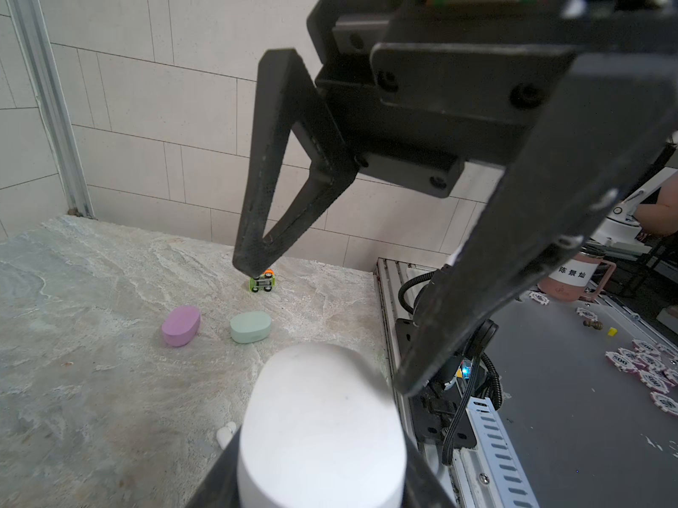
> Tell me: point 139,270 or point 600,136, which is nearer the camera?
point 600,136
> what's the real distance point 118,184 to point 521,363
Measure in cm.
around 89.3 cm
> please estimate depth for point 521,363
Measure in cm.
around 47.2 cm
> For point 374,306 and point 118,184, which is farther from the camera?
point 118,184
